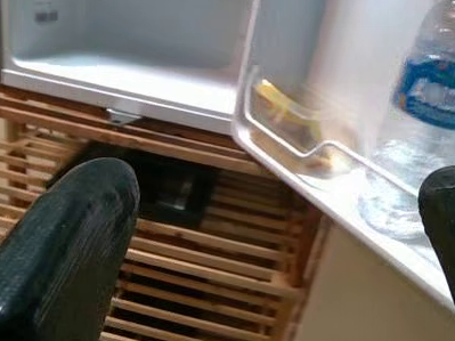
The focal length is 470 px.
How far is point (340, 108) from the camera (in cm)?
43.0
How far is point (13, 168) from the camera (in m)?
0.81
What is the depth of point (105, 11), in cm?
77.3
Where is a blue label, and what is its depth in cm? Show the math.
Position in the image: (441, 92)
Edges: (429, 123), (454, 62)
Apparent size = √((454 - 429)² + (123 - 62)²) = 66 px
Physical size ≈ 4.1 cm
Depth = focal length × physical size / apparent size = 470 × 4.1 / 66 = 29.2 cm
